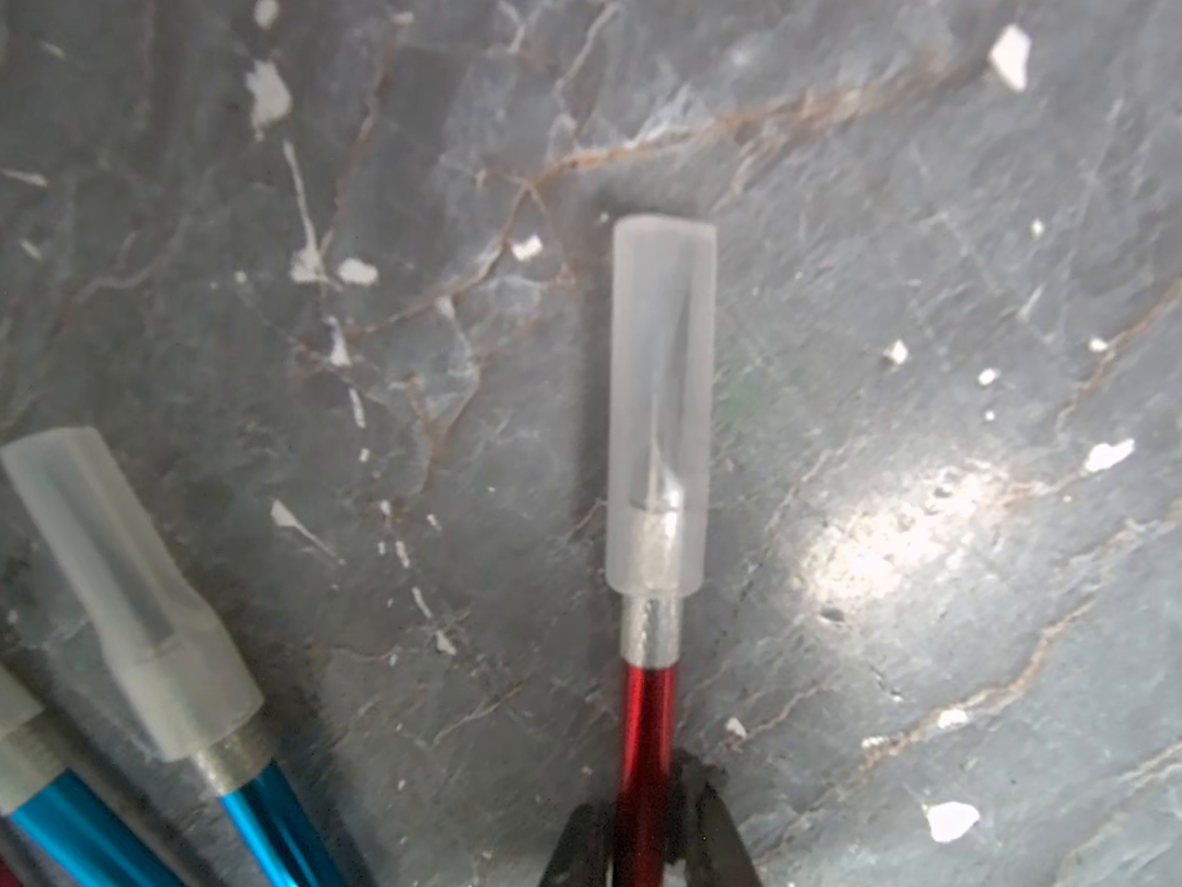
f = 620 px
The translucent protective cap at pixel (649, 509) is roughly 0.5 inches across.
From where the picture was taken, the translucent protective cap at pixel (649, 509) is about 3.1 inches away.
